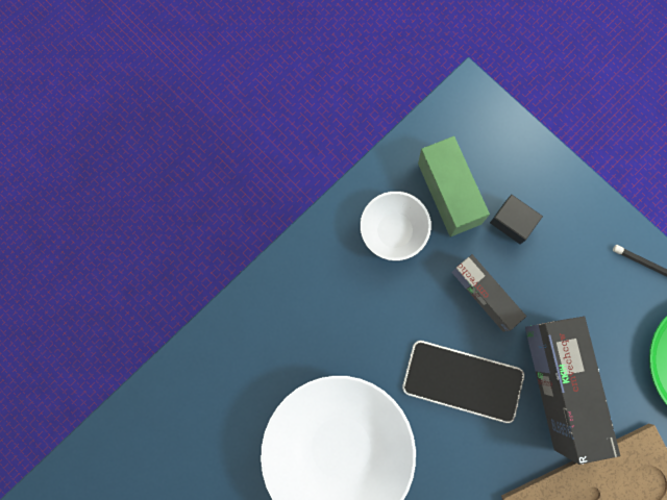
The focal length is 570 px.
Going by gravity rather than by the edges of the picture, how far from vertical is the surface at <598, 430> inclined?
90°

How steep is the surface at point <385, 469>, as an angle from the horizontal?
38°

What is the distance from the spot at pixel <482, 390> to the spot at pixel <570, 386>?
4.8 inches

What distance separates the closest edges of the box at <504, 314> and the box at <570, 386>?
0.5 inches

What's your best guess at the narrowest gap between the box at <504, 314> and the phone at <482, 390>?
1.6 inches

